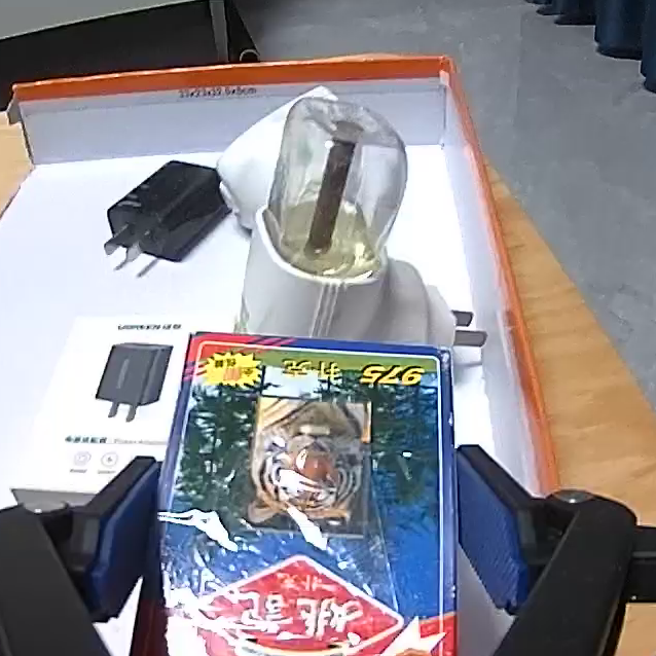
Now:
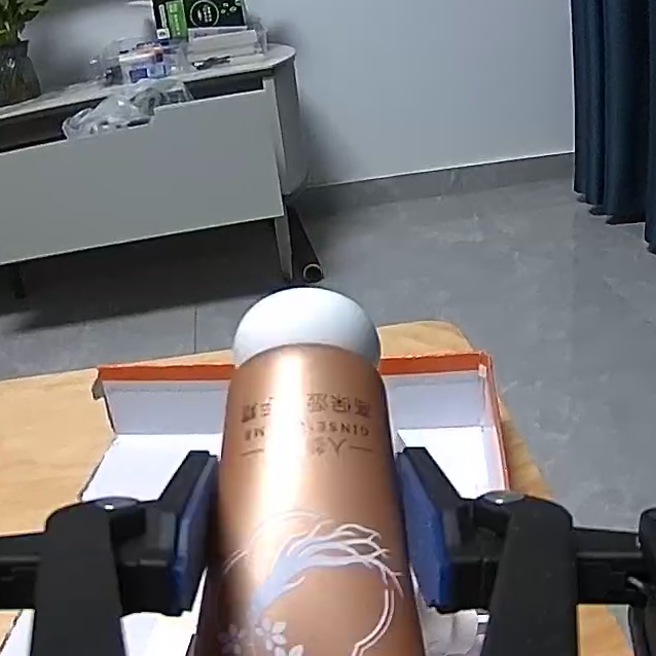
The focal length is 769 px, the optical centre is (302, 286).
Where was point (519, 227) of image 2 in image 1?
[465, 22]
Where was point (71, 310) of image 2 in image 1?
out of view
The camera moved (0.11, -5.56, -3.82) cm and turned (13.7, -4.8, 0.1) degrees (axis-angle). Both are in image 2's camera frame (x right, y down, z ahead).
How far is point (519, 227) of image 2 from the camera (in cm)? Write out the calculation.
In image 1: (465, 22)
Lens distortion: too large to triangulate
Depth: about 157.1 cm
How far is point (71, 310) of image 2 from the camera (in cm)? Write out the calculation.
In image 1: out of view, so can't triangulate
Depth: about 145.1 cm
